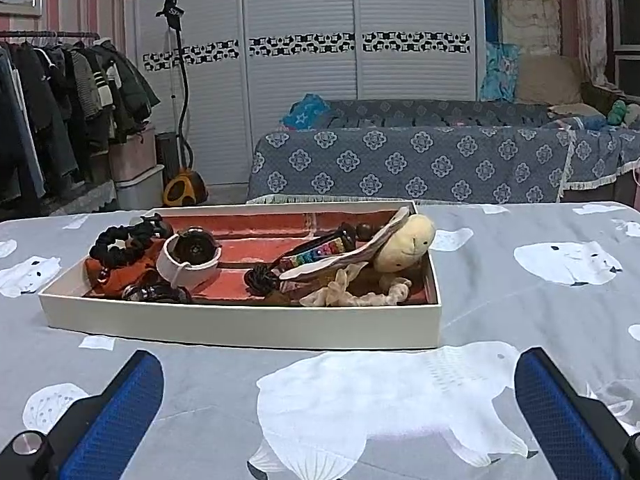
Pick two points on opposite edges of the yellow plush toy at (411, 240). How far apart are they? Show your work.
Actual span ≈ 5.7 cm
Endpoints: (384, 276), (429, 219)
Span in pixels = √((429 − 384)² + (276 − 219)²) = 73 px
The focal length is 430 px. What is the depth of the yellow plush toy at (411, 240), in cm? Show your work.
Depth = focal length × actual span / span in pixels = 430 × 5.7 / 73 = 33.6 cm
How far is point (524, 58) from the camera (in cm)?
321.8
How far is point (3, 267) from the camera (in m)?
0.430
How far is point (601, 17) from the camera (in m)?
2.560
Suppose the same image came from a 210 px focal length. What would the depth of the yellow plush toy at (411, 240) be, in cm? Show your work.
Depth = focal length × actual span / span in pixels = 210 × 5.7 / 73 = 16.4 cm
